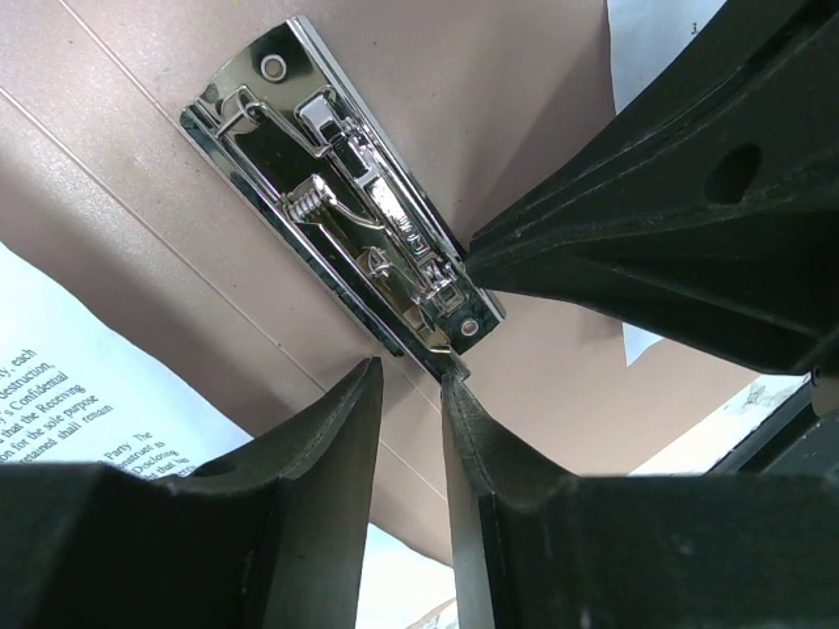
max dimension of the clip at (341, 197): 102 mm
